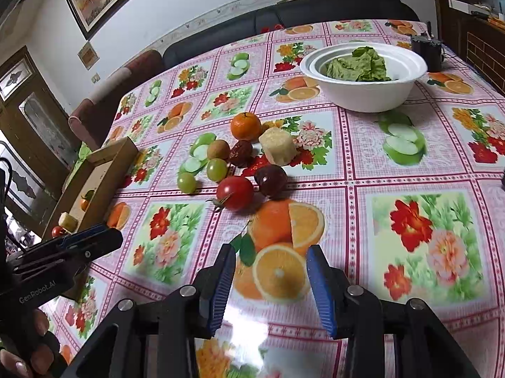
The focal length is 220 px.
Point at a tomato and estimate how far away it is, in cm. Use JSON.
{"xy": [235, 191], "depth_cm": 18.3}
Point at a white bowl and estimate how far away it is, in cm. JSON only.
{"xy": [365, 92], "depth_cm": 17.7}
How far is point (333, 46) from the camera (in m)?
0.244
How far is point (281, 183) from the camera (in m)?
0.184
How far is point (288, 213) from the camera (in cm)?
18.1
